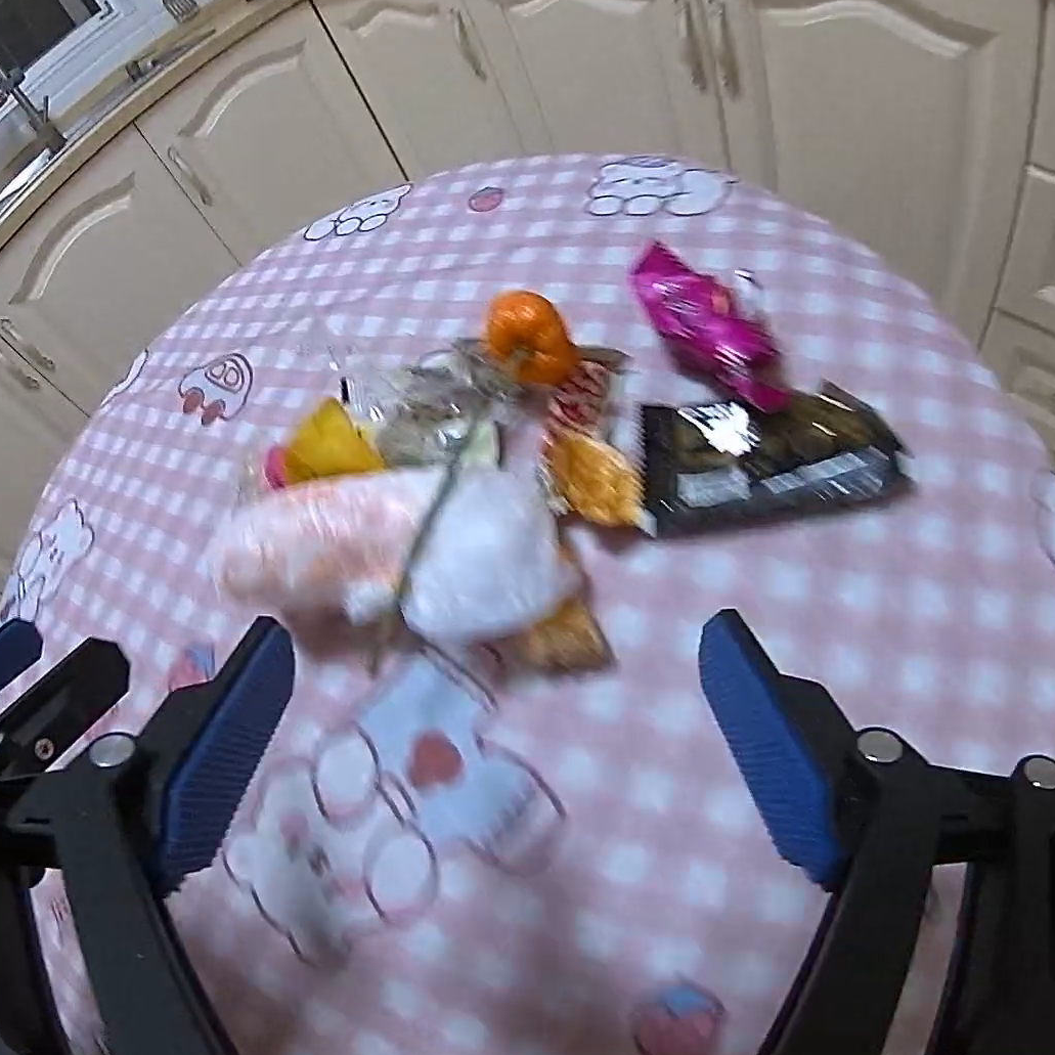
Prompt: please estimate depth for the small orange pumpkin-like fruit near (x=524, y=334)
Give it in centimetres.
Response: approx. 21.5 cm

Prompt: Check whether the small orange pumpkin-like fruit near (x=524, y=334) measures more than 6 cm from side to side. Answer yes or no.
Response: no

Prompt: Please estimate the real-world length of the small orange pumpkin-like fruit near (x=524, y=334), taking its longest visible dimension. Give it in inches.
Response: approx. 1.5 in

